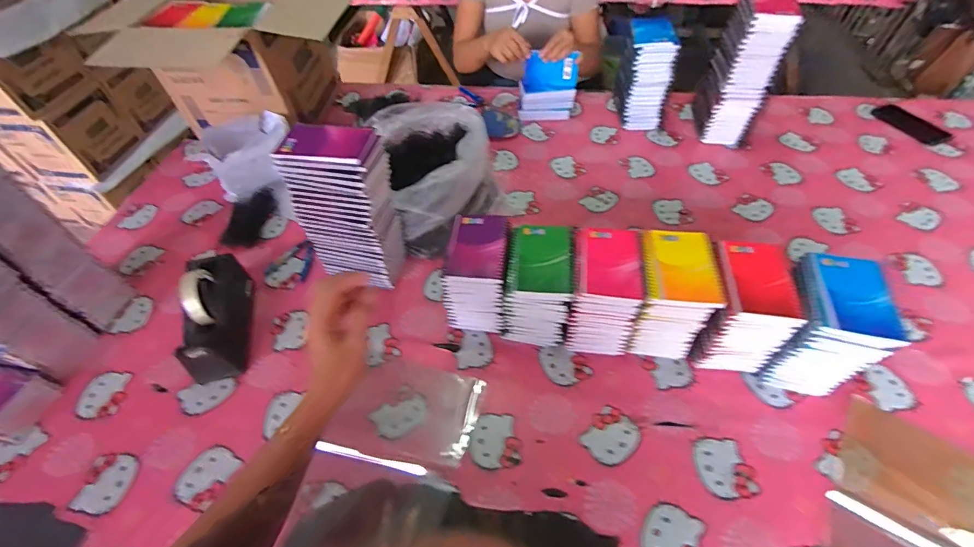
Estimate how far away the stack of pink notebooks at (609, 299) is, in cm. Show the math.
Opposite edges: (613, 228), (599, 354)
Physical size ≈ 20.2 cm
Size in the image = sqrt((613 - 599)^2 + (354 - 228)^2) = 127 px
Focal length ≈ 420 px
Depth = focal length * physical size / size in the image = 420 * 20.2 / 127 = 66.8 cm
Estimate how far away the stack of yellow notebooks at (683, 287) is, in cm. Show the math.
Opposite edges: (676, 231), (676, 359)
Physical size ≈ 20.3 cm
Size in the image = 359 - 231 = 128 px
Depth = focal length * physical size / size in the image = 420 * 20.3 / 128 = 66.6 cm
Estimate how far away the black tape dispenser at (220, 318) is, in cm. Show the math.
Opposite edges: (218, 254), (212, 381)
Physical size ≈ 21.5 cm
Size in the image = sqrt((218 - 212)^2 + (381 - 254)^2) = 127 px
Depth = focal length * physical size / size in the image = 420 * 21.5 / 127 = 71.1 cm
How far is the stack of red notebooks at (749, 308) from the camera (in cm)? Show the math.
Opposite edges: (747, 242), (747, 373)
Physical size ≈ 20.0 cm
Size in the image = 373 - 242 = 131 px
Depth = focal length * physical size / size in the image = 420 * 20.0 / 131 = 64.1 cm
